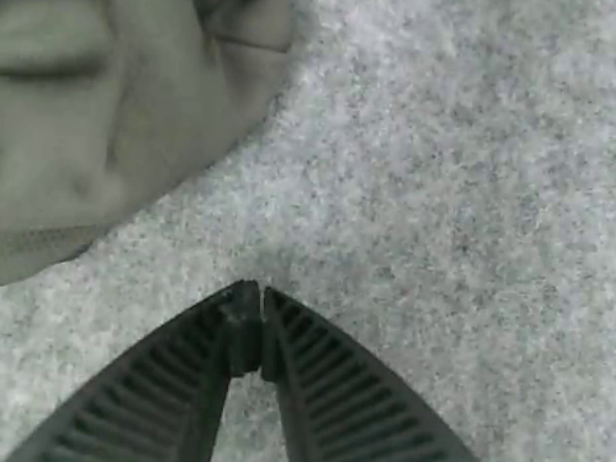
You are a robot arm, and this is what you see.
What is the true 3D distance from the olive shirt near (63, 56) to the surface at (575, 264) (centimetres)? Number only.
=> 12.5
Say the depth of the surface at (141, 450). In centimetres, please. Number only.
=> 8.3
What's the depth to the olive shirt near (63, 56) (centimetres)? Number only.
=> 11.4
how far away is the surface at (141, 450) from the surface at (561, 87)
In centimetres, please. Number only.
=> 12.6
How far does the surface at (534, 11) lie from the point of view of this shot (centimetres)? Number only.
=> 14.8
Along the viewing direction, how far away is the surface at (561, 87) (centimetres)? Number only.
=> 14.8
I'd like to know the distance between the surface at (383, 354) and the surface at (534, 11). In centimetres, please. Number only.
=> 9.3
